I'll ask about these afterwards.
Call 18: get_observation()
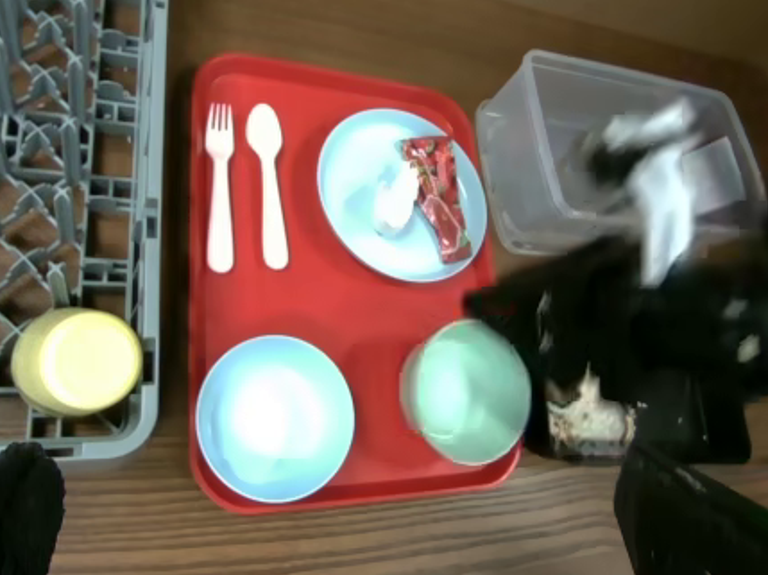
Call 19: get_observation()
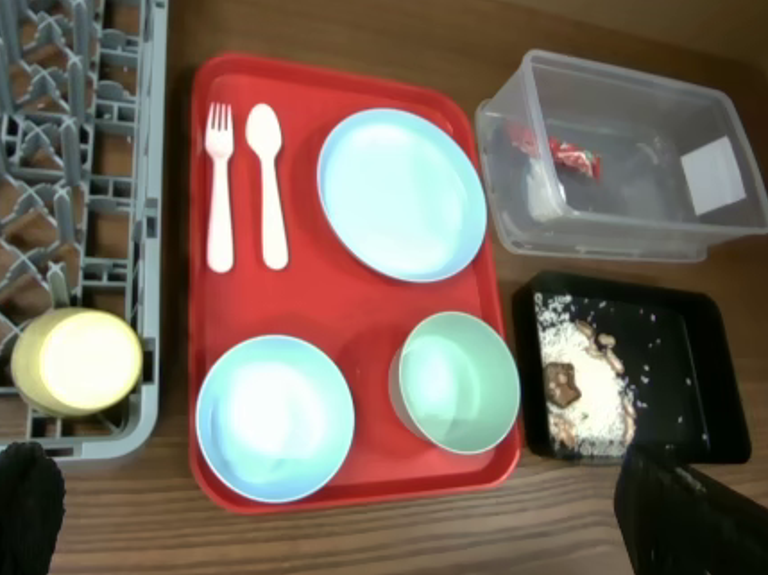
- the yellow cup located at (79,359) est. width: 7.2 centimetres
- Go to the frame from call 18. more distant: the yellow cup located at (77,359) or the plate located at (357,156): the plate
